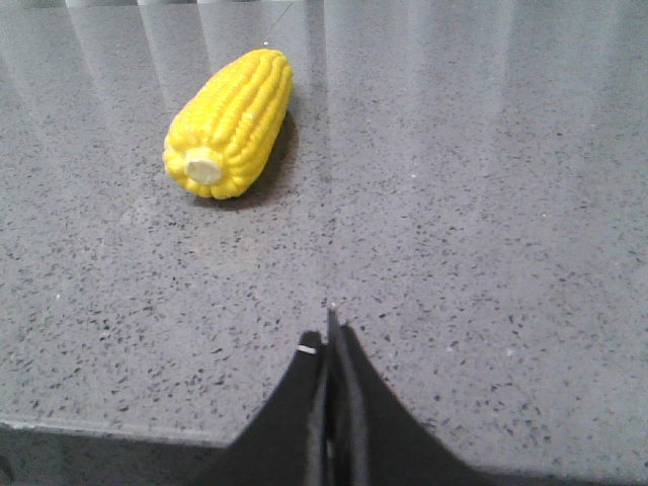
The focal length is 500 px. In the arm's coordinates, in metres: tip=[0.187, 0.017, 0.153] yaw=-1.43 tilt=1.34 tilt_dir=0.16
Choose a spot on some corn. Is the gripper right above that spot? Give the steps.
Corn: pixel (219, 141)
Where the gripper would land: (345, 473)
Gap right in the image ≈ -0.052 m
Gap up in the image ≈ 0.139 m
Image right, in the arm's axes = (cos(yaw), sin(yaw)) = (cos(-1.43), sin(-1.43)) = (0.140, -0.990)
Image up, in the arm's axes = (-sin(yaw), cos(yaw)) = (0.990, 0.140)
Move = gap right × image right + gap up × image up = -0.052 × (0.140, -0.990) + 0.139 × (0.990, 0.140) = (0.130, 0.071) m
New position = tip + move = (0.187, 0.017) + (0.130, 0.071) = (0.317, 0.088) m
Length of the move = √(0.130² + 0.071²) = 0.148 m
Lined up (within 0.02 m)? 0.148 ≥ 0.02, so no
